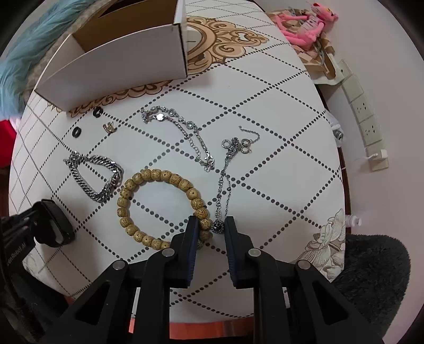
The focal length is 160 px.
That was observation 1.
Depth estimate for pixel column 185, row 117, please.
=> 5.6 inches
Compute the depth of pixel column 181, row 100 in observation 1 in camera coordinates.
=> 5.7 inches
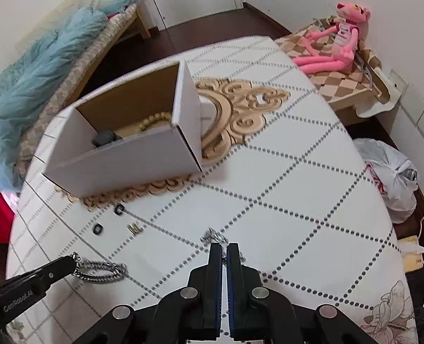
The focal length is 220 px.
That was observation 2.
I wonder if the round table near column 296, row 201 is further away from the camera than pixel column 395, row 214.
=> No
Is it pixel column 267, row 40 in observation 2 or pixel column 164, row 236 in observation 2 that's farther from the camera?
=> Pixel column 267, row 40 in observation 2
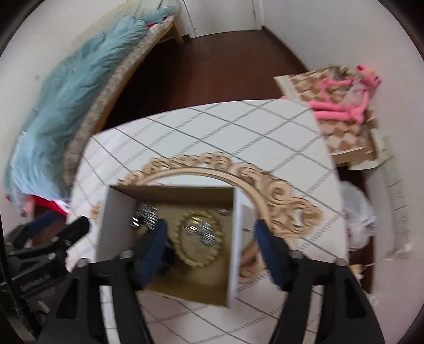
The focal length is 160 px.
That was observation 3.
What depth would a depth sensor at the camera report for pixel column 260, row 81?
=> 36.9 inches
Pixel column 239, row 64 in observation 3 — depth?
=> 41.7 inches
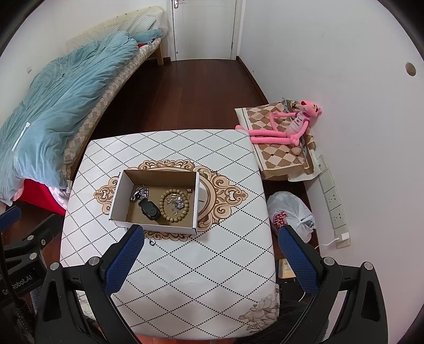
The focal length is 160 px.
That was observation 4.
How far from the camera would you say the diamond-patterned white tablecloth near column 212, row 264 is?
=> 12.3 inches
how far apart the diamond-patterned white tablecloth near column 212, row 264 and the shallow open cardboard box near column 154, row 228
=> 5.6 inches
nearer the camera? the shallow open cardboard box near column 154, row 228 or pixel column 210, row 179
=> The shallow open cardboard box near column 154, row 228
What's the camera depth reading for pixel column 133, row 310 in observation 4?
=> 9.5 inches
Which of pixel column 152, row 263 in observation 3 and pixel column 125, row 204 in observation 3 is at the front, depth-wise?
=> Pixel column 152, row 263 in observation 3
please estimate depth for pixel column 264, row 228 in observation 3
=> 4.0 inches
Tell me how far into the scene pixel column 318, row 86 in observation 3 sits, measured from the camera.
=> 20.0 inches
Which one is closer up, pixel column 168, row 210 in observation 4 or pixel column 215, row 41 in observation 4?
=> Pixel column 168, row 210 in observation 4
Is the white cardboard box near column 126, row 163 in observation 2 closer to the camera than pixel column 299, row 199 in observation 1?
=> No
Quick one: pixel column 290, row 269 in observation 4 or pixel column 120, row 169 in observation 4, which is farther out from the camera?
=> Pixel column 290, row 269 in observation 4
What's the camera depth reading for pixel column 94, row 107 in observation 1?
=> 5.7 inches
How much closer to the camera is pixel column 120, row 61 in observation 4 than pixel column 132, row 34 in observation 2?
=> 48.9 inches
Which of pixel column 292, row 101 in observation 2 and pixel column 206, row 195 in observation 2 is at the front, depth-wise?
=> Pixel column 206, row 195 in observation 2
